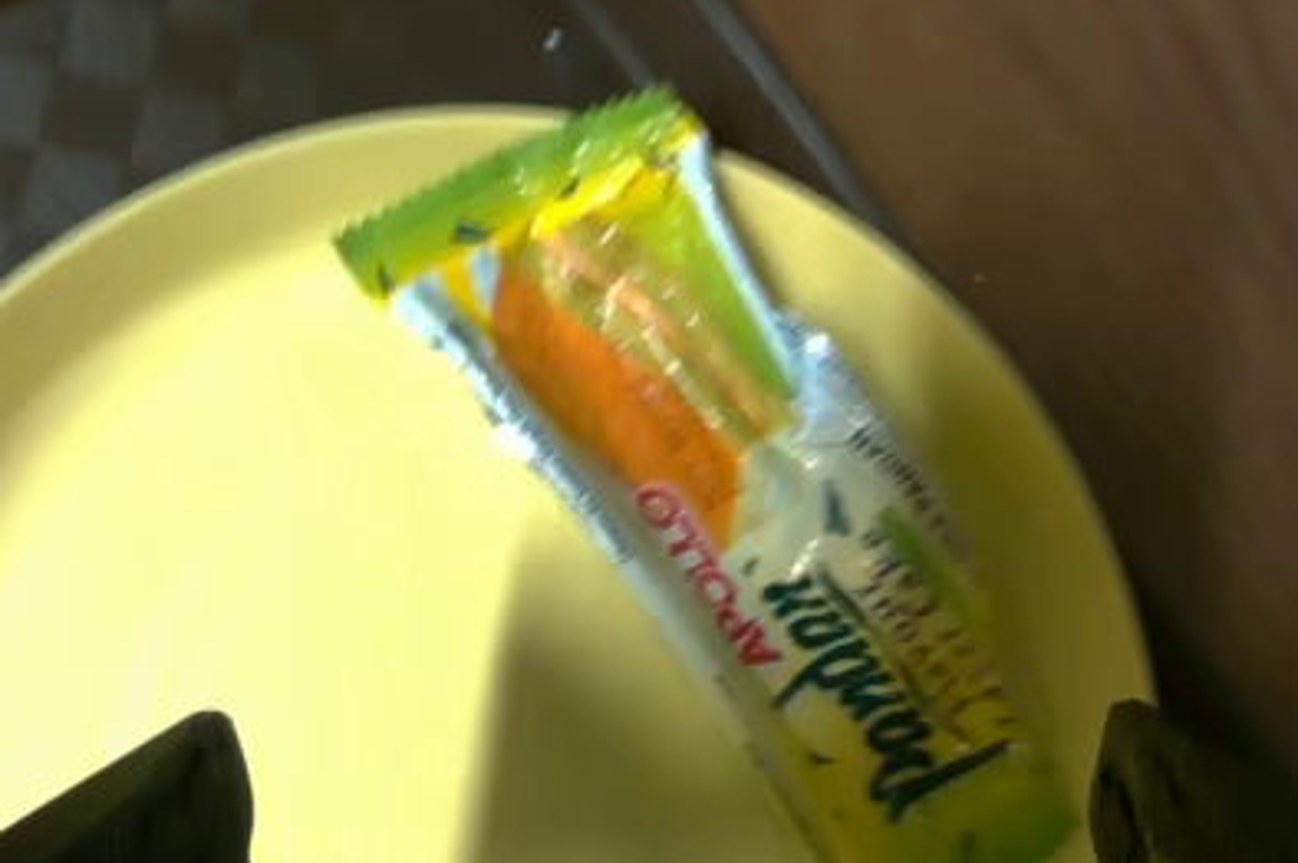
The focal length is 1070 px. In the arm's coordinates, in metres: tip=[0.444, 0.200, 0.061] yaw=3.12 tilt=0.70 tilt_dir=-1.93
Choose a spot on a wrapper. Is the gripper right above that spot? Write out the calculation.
Wrapper: pixel (677, 403)
Spot straight below the gripper: (529, 749)
Offset right in the picture ~ 0.017 m
Offset up in the picture ~ 0.048 m
Picture right, in the arm's axes = (cos(yaw), sin(yaw)) = (cos(3.12), sin(3.12)) = (-1.000, 0.022)
Picture up, in the arm's axes = (-sin(yaw), cos(yaw)) = (-0.022, -1.000)
Move = offset right * picture right + offset up * picture up = 0.017 * (-1.000, 0.022) + 0.048 * (-0.022, -1.000) = (-0.018, -0.048) m
Goal = tip + move = (0.444, 0.200) + (-0.018, -0.048) = (0.426, 0.152) m
Length of the move = sqrt((-0.018)**2 + (-0.048)**2) = 0.051 m
Lined up (within 0.02 m)? 0.051 >= 0.02, so no
